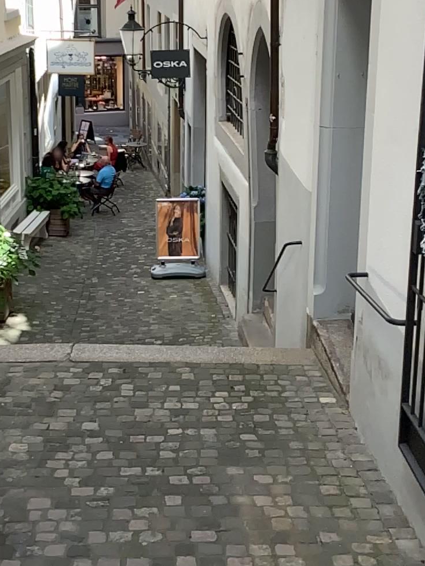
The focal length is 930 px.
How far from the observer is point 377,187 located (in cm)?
408

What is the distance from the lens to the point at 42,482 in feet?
14.0

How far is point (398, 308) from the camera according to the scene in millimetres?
3971

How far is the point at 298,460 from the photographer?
4.50 meters

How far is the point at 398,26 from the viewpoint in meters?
3.82

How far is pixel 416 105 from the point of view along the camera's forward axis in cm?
369

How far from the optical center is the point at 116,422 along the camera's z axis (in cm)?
500

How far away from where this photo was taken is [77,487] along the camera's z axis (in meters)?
4.21

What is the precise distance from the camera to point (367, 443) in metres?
4.27
